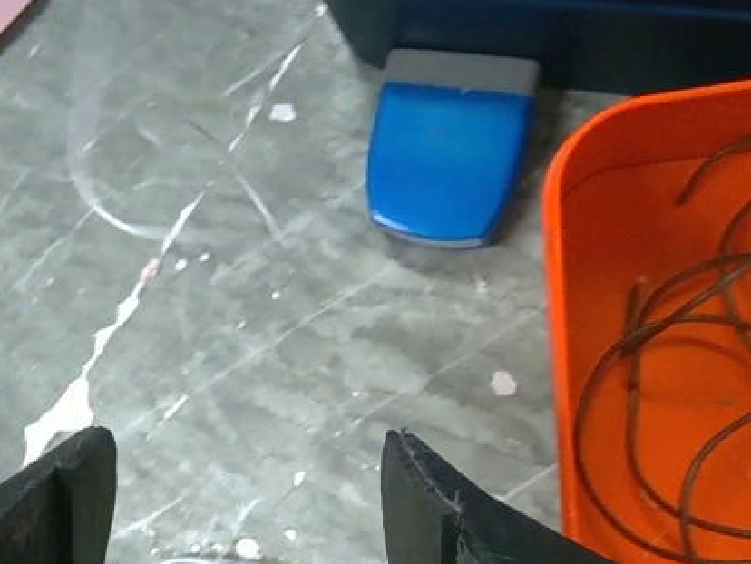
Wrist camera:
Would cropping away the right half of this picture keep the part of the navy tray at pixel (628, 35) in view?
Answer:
no
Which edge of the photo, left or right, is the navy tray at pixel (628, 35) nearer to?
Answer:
right
